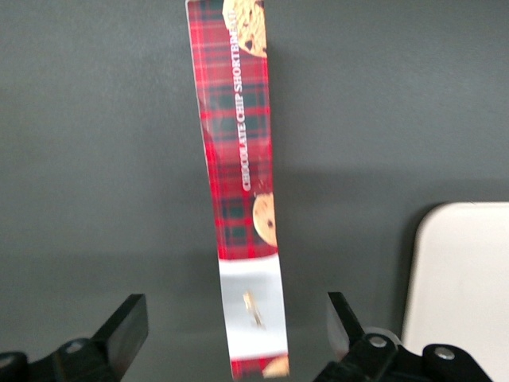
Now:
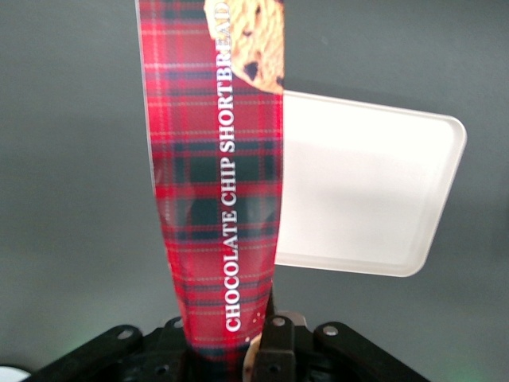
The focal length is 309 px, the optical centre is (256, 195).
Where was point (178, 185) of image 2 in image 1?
moved
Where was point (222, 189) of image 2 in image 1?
moved
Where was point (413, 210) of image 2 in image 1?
out of view
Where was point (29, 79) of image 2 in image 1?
[130, 236]
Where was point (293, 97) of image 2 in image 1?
out of view
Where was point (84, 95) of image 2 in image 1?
[214, 246]
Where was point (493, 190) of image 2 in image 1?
out of view
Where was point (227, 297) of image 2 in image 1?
moved
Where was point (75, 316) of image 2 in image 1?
out of view
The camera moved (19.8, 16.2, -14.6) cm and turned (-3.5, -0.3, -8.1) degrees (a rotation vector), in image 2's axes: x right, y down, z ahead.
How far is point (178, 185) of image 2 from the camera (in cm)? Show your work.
In image 1: it moved, so can't triangulate
Estimated depth ≈ 8.6 cm
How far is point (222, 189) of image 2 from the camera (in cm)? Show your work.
In image 1: it moved, so can't triangulate
Estimated depth ≈ 8.4 cm
